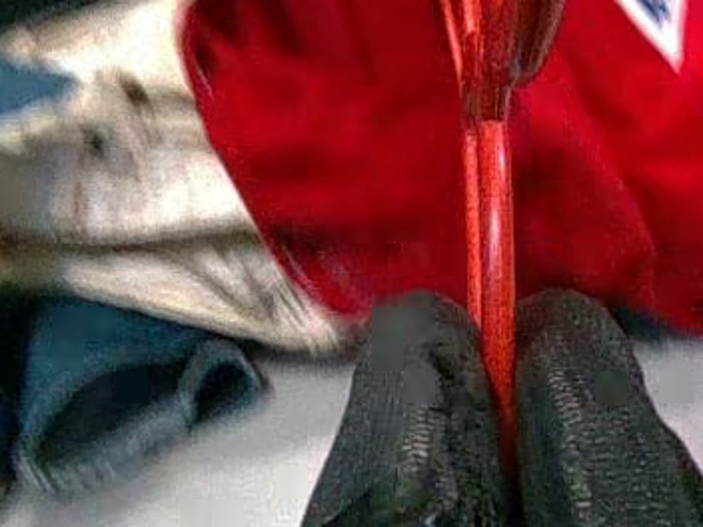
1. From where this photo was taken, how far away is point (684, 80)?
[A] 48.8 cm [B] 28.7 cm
[B]
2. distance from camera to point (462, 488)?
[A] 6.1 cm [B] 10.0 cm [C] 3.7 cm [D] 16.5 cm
[A]
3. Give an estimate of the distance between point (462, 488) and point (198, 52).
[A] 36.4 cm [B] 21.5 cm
[B]
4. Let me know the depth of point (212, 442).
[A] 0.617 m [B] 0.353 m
[B]
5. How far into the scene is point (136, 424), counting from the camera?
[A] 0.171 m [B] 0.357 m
[B]
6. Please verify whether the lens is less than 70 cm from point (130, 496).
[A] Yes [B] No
[A]
